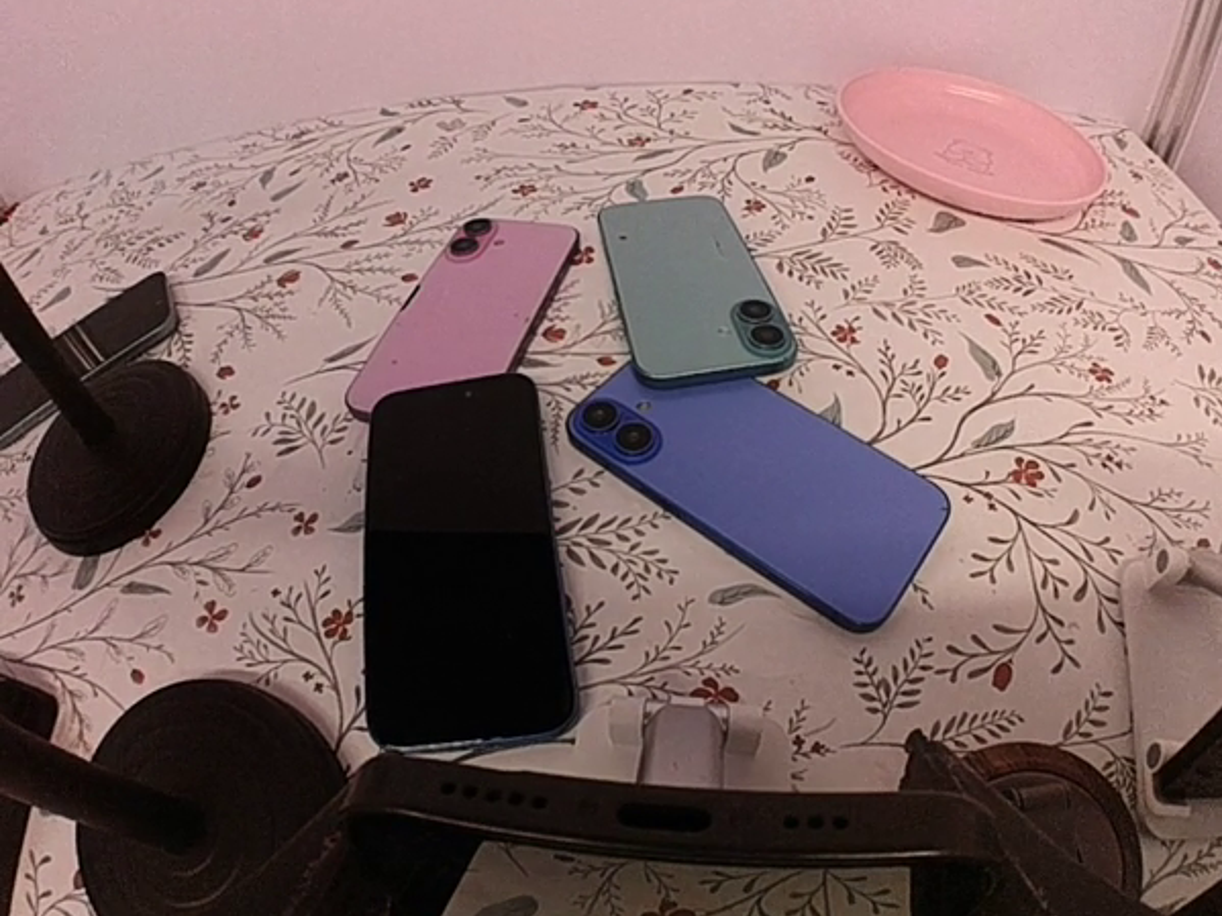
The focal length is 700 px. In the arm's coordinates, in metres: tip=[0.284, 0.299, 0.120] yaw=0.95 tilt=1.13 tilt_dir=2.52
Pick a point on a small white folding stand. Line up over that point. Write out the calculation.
Small white folding stand: pixel (684, 729)
Spot straight below the gripper: (667, 854)
Offset right in the image: about 0.006 m
Offset up in the image: about 0.030 m
Image right, in the arm's axes = (cos(yaw), sin(yaw)) = (cos(0.95), sin(0.95)) = (0.582, 0.813)
Image up, in the arm's axes = (-sin(yaw), cos(yaw)) = (-0.813, 0.582)
Move = offset right * image right + offset up * image up = 0.006 * (0.582, 0.813) + 0.030 * (-0.813, 0.582) = (-0.021, 0.022) m
Target = tip + move = (0.284, 0.299) + (-0.021, 0.022) = (0.263, 0.321) m
Length of the move = sqrt((-0.021)^2 + 0.022^2) = 0.030 m
Lined up already (within 0.02 m)? 0.030 >= 0.02, so no
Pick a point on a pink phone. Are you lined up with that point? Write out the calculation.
Pink phone: pixel (466, 313)
Spot straight below the gripper: (667, 854)
Offset right in the image: about -0.089 m
Offset up in the image: about 0.229 m
Image right, in the arm's axes = (cos(yaw), sin(yaw)) = (cos(0.95), sin(0.95)) = (0.582, 0.813)
Image up, in the arm's axes = (-sin(yaw), cos(yaw)) = (-0.813, 0.582)
Move = offset right * image right + offset up * image up = -0.089 * (0.582, 0.813) + 0.229 * (-0.813, 0.582) = (-0.238, 0.061) m
Target = tip + move = (0.284, 0.299) + (-0.238, 0.061) = (0.046, 0.360) m
Length of the move = sqrt((-0.238)^2 + 0.061^2) = 0.246 m
Lined up (within 0.02 m)? 0.246 >= 0.02, so no
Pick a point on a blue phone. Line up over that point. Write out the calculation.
Blue phone: pixel (759, 470)
Spot straight below the gripper: (667, 854)
Offset right in the image: about 0.038 m
Offset up in the image: about 0.136 m
Image right, in the arm's axes = (cos(yaw), sin(yaw)) = (cos(0.95), sin(0.95)) = (0.582, 0.813)
Image up, in the arm's axes = (-sin(yaw), cos(yaw)) = (-0.813, 0.582)
Move = offset right * image right + offset up * image up = 0.038 * (0.582, 0.813) + 0.136 * (-0.813, 0.582) = (-0.088, 0.110) m
Target = tip + move = (0.284, 0.299) + (-0.088, 0.110) = (0.196, 0.409) m
Length of the move = sqrt((-0.088)^2 + 0.110^2) = 0.141 m
Lined up already (within 0.02 m)? 0.141 >= 0.02, so no
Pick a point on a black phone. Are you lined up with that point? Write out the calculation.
Black phone: pixel (460, 562)
Spot straight below the gripper: (667, 854)
Offset right in the image: about -0.069 m
Offset up in the image: about 0.096 m
Image right, in the arm's axes = (cos(yaw), sin(yaw)) = (cos(0.95), sin(0.95)) = (0.582, 0.813)
Image up, in the arm's axes = (-sin(yaw), cos(yaw)) = (-0.813, 0.582)
Move = offset right * image right + offset up * image up = -0.069 * (0.582, 0.813) + 0.096 * (-0.813, 0.582) = (-0.118, 0.000) m
Target = tip + move = (0.284, 0.299) + (-0.118, 0.000) = (0.166, 0.299) m
Length of the move = sqrt((-0.118)^2 + 0.000^2) = 0.118 m
Lined up (within 0.02 m)? 0.118 >= 0.02, so no
